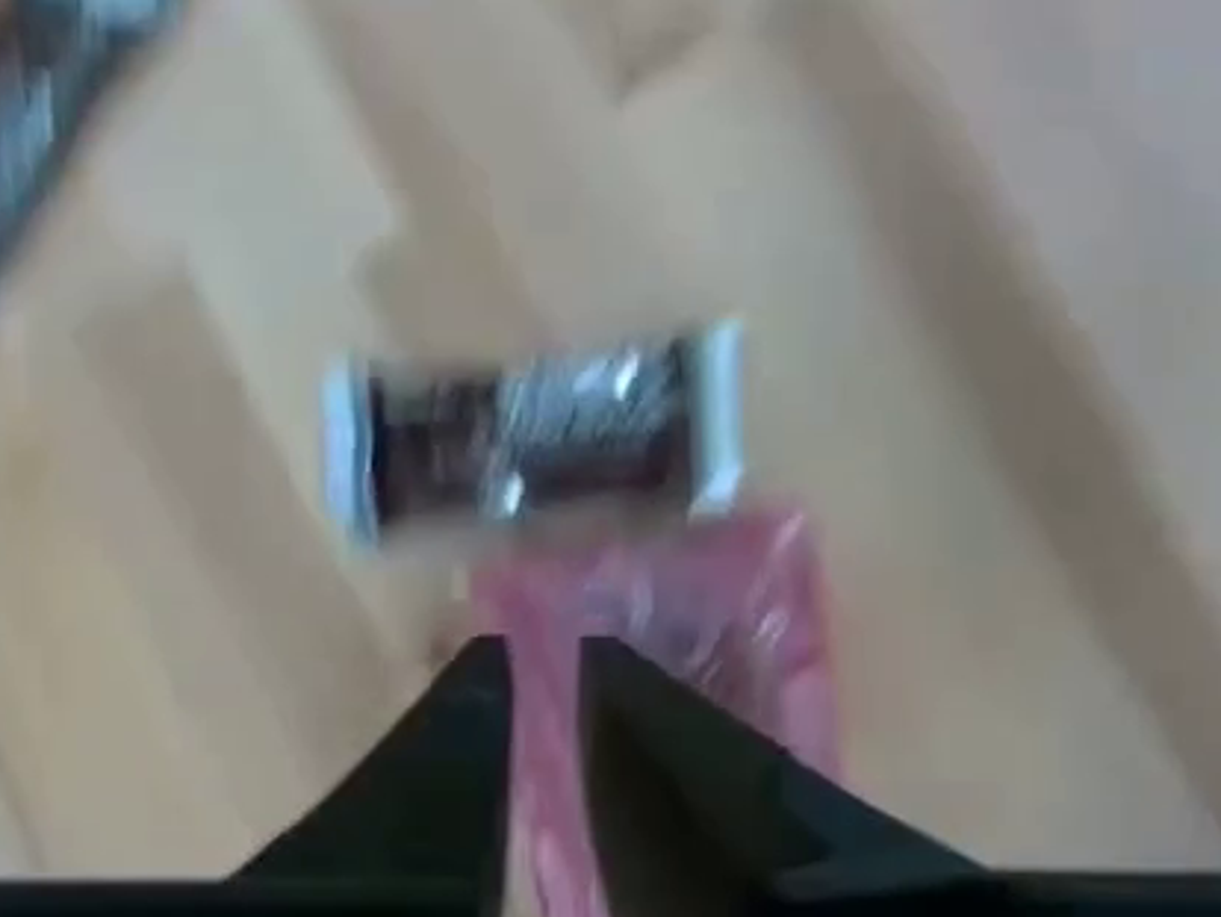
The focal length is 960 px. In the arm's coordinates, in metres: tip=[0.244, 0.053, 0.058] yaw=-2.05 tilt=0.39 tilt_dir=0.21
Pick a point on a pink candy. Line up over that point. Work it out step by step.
Pink candy: pixel (670, 638)
Spot straight below the gripper: (625, 608)
Gap right in the image ≈ 0.008 m
Gap up in the image ≈ -0.005 m
Image right, in the arm's axes = (cos(yaw), sin(yaw)) = (cos(-2.05), sin(-2.05)) = (-0.461, -0.887)
Image up, in the arm's axes = (-sin(yaw), cos(yaw)) = (0.887, -0.461)
Move = gap right × image right + gap up × image up = 0.008 × (-0.461, -0.887) + (-0.005) × (0.887, -0.461) = (-0.008, -0.005) m
Target = tip + move = (0.244, 0.053) + (-0.008, -0.005) = (0.236, 0.048) m
Distance to move = √((-0.008)² + (-0.005)²) = 0.009 m
Lined up before moving (within 0.02 m)? 0.009 < 0.02, so yes
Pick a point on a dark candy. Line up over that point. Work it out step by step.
Dark candy: pixel (538, 437)
Spot straight below the gripper: (625, 608)
Gap right in the image ≈ -0.016 m
Gap up in the image ≈ 0.030 m
Image right, in the arm's axes = (cos(yaw), sin(yaw)) = (cos(-2.05), sin(-2.05)) = (-0.461, -0.887)
Image up, in the arm's axes = (-sin(yaw), cos(yaw)) = (0.887, -0.461)
Move = gap right × image right + gap up × image up = -0.016 × (-0.461, -0.887) + 0.030 × (0.887, -0.461) = (0.034, 0.000) m
Target = tip + move = (0.244, 0.053) + (0.034, 0.000) = (0.278, 0.053) m
Distance to move = √(0.034² + 0.000²) = 0.034 m
Lined up before moving (within 0.02 m)? 0.034 ≥ 0.02, so no
